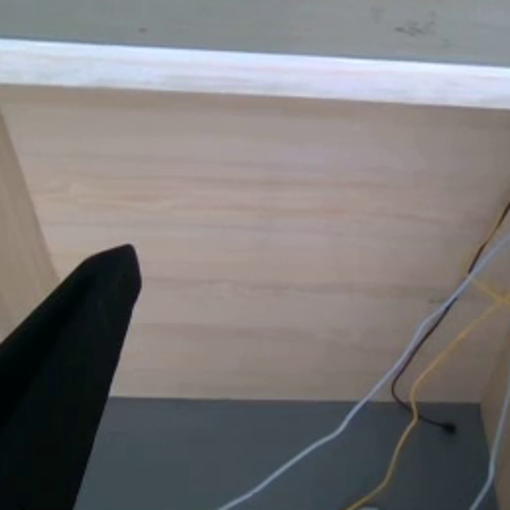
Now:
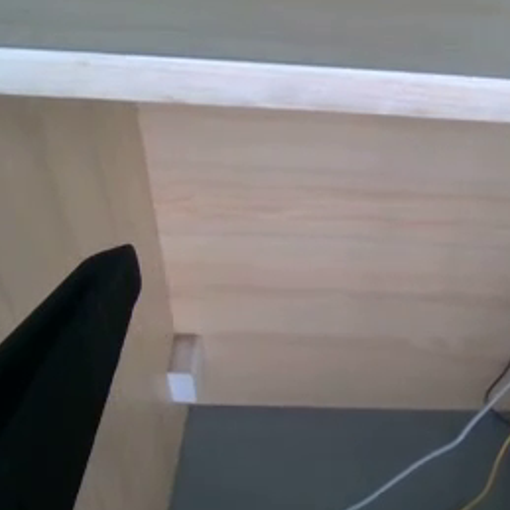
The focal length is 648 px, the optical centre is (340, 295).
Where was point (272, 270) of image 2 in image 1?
[158, 259]
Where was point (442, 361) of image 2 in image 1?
[344, 351]
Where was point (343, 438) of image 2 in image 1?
[250, 428]
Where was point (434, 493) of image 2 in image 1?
[336, 483]
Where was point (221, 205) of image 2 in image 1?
[96, 194]
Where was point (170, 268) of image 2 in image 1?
[56, 260]
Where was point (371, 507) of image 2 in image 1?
[271, 496]
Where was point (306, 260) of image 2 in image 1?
[190, 249]
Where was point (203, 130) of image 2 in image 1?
[65, 119]
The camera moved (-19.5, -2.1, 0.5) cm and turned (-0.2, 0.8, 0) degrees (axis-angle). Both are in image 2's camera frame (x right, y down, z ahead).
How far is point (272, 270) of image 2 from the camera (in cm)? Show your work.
Same point in image 1: (158, 259)
Lens distortion: small
Without the rotation = (158, 259) rotated by (0.2, -0.8, 0) degrees = (148, 257)
Shift in x = 148 − 272 = -124 px
Pixels from centre = 148 − 340 = -192 px
Depth = (focal length × move right − pixels from centre × move ahead) / shift = (648 × (-19.5) − (-192) × 0.5) / (-124) = (-12636 − (-96)) / (-124) = -12540 / (-124) = 101.1 cm
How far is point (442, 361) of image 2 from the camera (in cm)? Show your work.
Same point in image 1: (344, 351)
Lens distortion: small
Without the rotation = (344, 351) rotated by (0.2, -0.8, 0) degrees = (335, 349)
Shift in x = 335 − 442 = -107 px
Pixels from centre = 335 − 340 = -5 px
Depth = (focal length × move right − pixels from centre × move ahead) / shift = (648 × (-19.5) − (-5) × 0.5) / (-107) = (-12636 − (-2.5)) / (-107) = -12633.5 / (-107) = 118.1 cm
